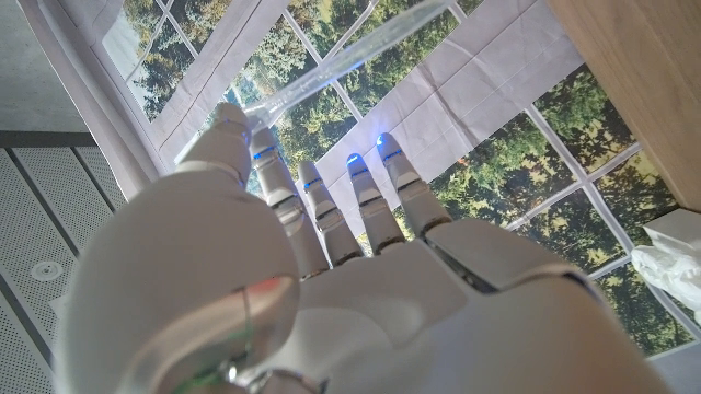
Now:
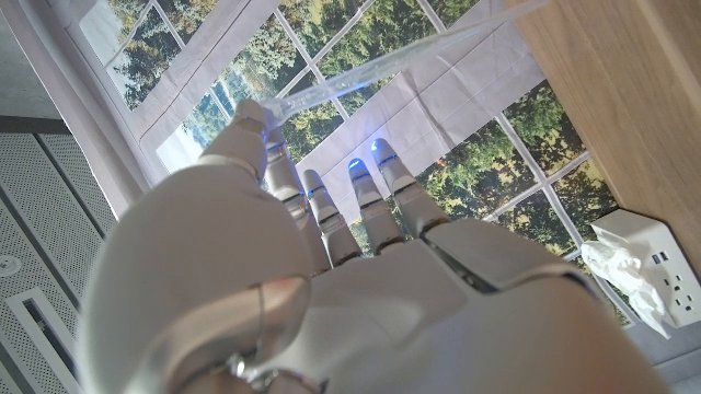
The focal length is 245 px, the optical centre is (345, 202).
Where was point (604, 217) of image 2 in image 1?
[660, 218]
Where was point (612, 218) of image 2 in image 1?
[671, 219]
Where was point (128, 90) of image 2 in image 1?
[147, 102]
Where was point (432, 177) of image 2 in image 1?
[453, 178]
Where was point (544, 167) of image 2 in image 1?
[585, 163]
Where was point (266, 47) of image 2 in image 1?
[276, 50]
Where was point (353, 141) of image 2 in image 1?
[367, 143]
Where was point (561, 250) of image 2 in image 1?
[606, 255]
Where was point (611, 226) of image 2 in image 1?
[670, 228]
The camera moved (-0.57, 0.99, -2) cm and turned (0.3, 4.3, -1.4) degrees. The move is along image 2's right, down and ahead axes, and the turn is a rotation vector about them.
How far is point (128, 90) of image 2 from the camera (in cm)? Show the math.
Match in image 1: (147, 102)
Lens distortion: small, but non-square pixels can throw off triangulation
Depth ≈ 56.0 cm
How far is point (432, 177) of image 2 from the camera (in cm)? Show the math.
Match in image 1: (453, 178)
Lens distortion: small
With the camera's turn undone = (453, 178) rotated by (-0.3, -4.3, 1.4) degrees = (432, 182)
Disparity in y = 182 - 177 = 5 px, too small to triangulate
Depth ≈ 42.7 cm
